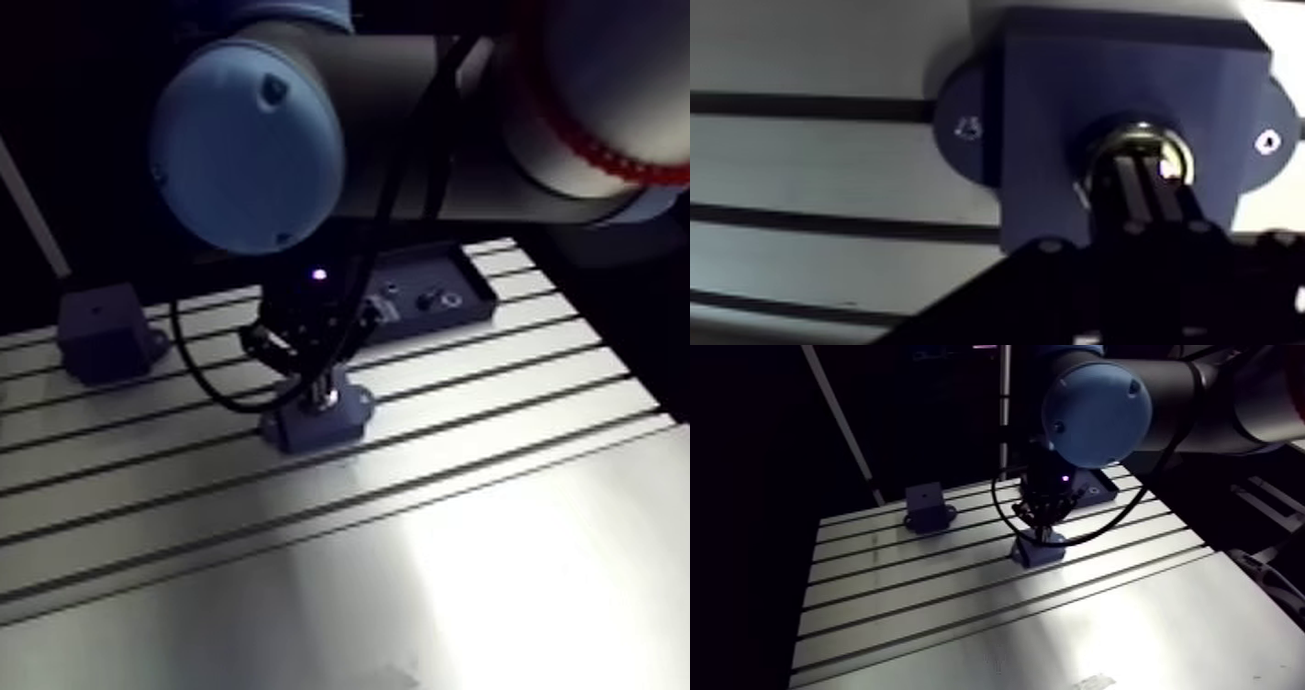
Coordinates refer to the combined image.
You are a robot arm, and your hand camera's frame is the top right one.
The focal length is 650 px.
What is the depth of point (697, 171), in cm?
22.4
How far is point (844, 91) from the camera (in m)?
0.207
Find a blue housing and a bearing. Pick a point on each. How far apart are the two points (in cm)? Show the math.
Blue housing: at (1128, 76), depth ≈ 17.6 cm
Bearing: at (1133, 130), depth ≈ 17.7 cm
Difference in the image plane ≈ 1.5 cm
Depth difference = 17.7 - 17.6 = 0.1 cm
Straight-line distance = √(difference in the image plane² + depth difference²) = √(1.5² + 0.1²) = 1.5 cm
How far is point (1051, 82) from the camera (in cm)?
17.7
